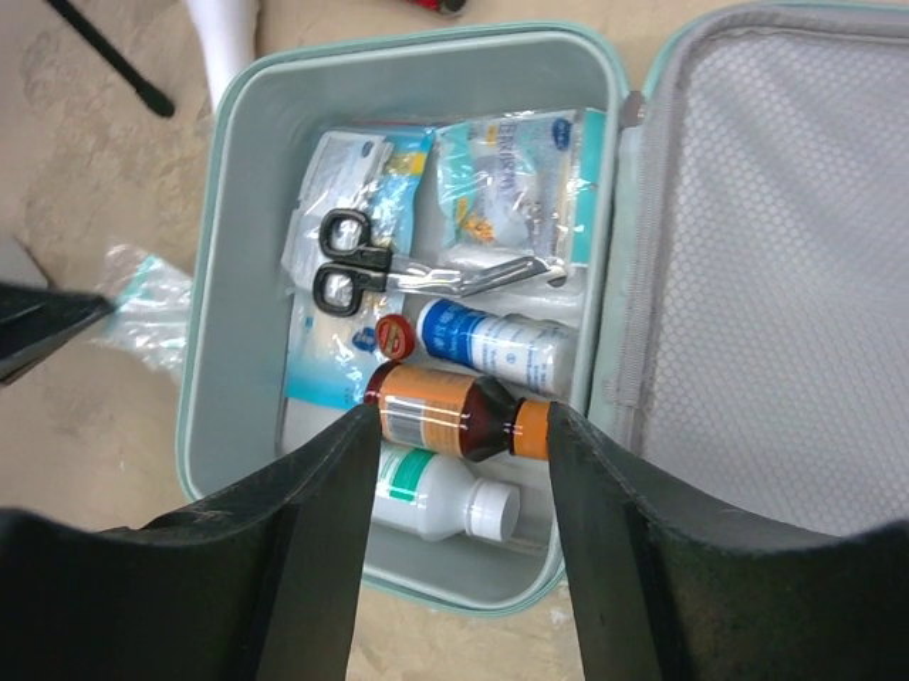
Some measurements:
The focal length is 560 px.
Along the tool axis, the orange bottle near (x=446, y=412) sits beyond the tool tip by 7.0 cm.
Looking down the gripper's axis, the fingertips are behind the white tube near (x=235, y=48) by 32.5 cm.
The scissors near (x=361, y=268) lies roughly 18.7 cm from the fingertips.
